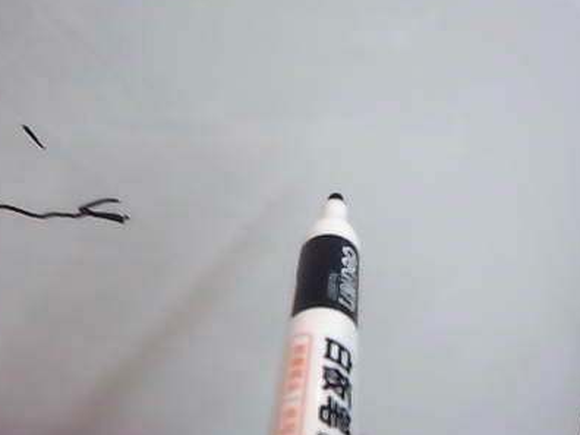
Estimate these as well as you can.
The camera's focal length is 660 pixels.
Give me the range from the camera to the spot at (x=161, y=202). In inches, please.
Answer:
12.4 in.
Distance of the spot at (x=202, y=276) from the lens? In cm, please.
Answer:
32.9 cm.
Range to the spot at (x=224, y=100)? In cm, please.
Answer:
28.5 cm.
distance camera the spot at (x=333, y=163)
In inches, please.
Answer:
11.3 in.
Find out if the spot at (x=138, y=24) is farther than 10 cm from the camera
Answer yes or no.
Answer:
Yes.
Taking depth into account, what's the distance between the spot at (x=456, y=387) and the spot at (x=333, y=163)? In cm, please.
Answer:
13.2 cm.
